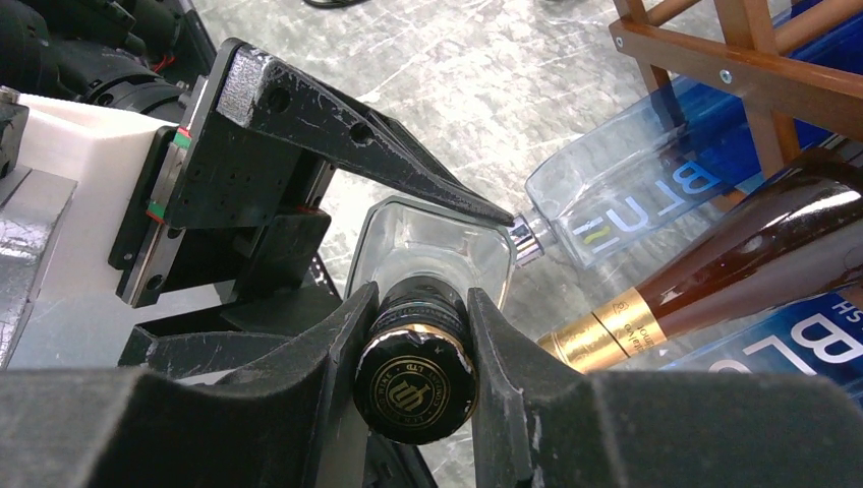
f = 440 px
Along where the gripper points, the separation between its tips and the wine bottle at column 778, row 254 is 0.04 meters.
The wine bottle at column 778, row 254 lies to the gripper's right.
